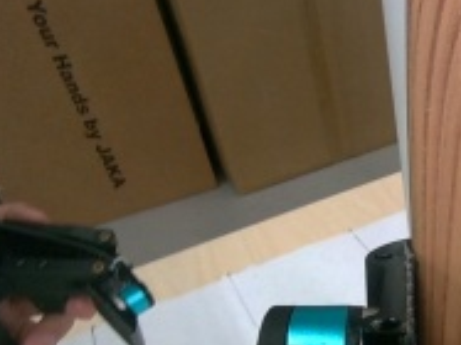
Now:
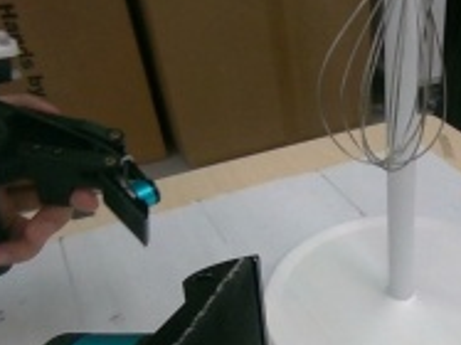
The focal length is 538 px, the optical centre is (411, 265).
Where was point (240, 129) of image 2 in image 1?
[285, 154]
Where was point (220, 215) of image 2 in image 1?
[250, 291]
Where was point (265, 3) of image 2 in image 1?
[302, 28]
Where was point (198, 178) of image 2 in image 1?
[230, 245]
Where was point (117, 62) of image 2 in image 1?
[164, 100]
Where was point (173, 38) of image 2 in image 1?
[215, 72]
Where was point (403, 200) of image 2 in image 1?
hidden
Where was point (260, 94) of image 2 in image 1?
[302, 119]
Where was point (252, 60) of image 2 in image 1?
[293, 85]
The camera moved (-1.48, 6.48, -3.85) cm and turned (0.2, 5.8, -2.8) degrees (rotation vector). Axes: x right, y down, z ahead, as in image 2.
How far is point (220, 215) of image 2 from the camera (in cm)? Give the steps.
In image 1: (250, 291)
Lens distortion: small
With the camera's turn undone = (250, 291) rotated by (-0.2, -5.8, 2.8) degrees = (187, 284)
Parallax in y = 284 - 215 = 69 px
Pixels from centre = 284 - 265 = 19 px
Depth = (focal length * move down - pixels from centre * move ahead) / parallax = (538 * 6.48 - 19 * (-3.85)) / 69 = (3486.24 - (-73.15)) / 69 = 3559.39 / 69 = 51.6 cm
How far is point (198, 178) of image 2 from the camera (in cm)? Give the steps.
In image 1: (230, 245)
Lens distortion: small
With the camera's turn undone = (230, 245) rotated by (-0.2, -5.8, 2.8) degrees = (168, 236)
Parallax in y = 236 - 178 = 58 px
Pixels from centre = 236 - 265 = -29 px
Depth = (focal length * move down - pixels from centre * move ahead) / parallax = (538 * 6.48 - (-29) * (-3.85)) / 58 = (3486.24 - 111.65) / 58 = 3374.59 / 58 = 58.2 cm
